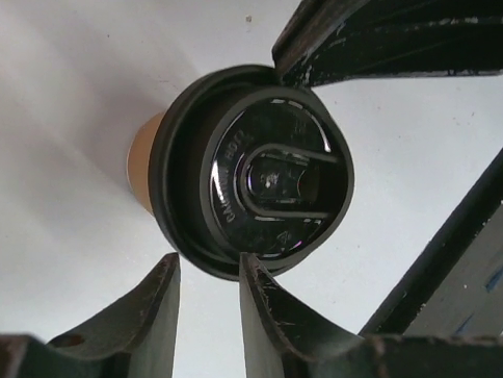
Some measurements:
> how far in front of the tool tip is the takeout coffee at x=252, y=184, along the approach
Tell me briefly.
2.2 cm forward.
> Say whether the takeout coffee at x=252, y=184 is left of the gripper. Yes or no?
no
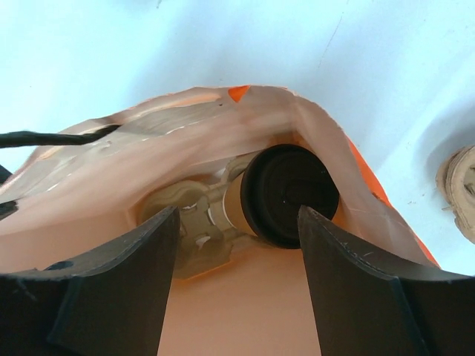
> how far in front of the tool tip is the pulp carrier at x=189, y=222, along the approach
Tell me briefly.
11.0 cm forward.
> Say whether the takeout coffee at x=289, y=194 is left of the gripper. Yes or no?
no
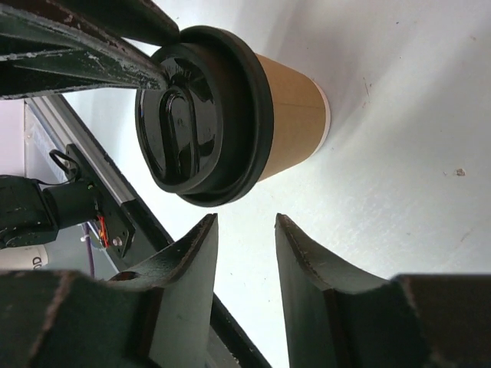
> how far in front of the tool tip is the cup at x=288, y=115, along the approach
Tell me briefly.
3.5 cm forward.
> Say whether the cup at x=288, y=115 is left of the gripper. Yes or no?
no
